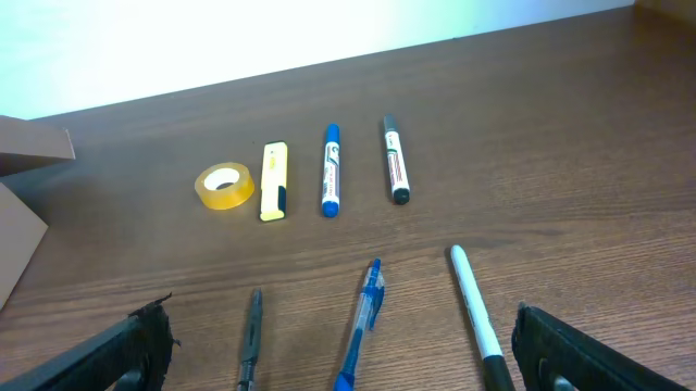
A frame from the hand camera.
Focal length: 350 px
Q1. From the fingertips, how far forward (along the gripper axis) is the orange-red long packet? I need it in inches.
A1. no orange-red long packet visible

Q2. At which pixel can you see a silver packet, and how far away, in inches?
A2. not in view

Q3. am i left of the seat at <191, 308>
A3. not found

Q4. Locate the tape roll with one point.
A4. <224, 186>

